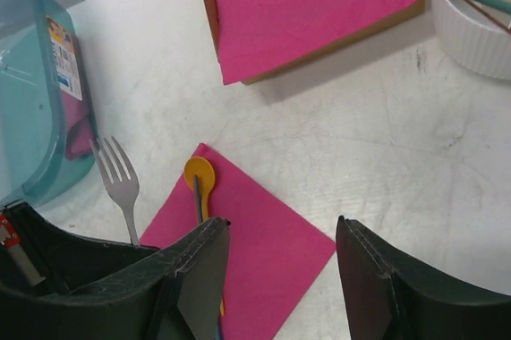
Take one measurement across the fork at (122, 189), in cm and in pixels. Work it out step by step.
Actual span ≈ 2.3 cm
Edge pixels: (108, 194), (137, 184)
Apparent span = √((137 - 108)² + (194 - 184)²) = 31 px
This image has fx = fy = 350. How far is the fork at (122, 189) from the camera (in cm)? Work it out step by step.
Distance = focal length × actual span / apparent span = 350 × 2.3 / 31 = 26.0 cm
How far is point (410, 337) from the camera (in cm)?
6.7
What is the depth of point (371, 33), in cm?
36.6
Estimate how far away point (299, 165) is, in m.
0.38
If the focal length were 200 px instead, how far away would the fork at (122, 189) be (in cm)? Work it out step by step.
Distance = focal length × actual span / apparent span = 200 × 2.3 / 31 = 14.8 cm
